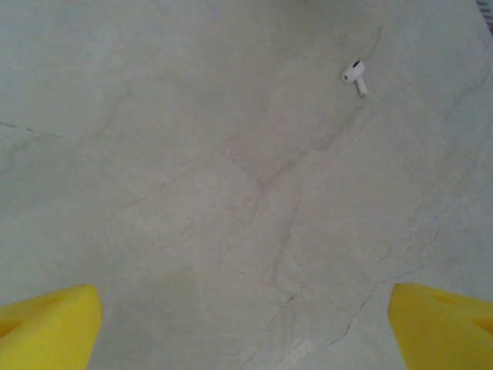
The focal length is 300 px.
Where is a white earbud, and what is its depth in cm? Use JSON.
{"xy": [353, 75], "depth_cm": 27.4}
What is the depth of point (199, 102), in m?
0.212
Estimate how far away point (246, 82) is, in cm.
23.3
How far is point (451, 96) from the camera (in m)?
0.354
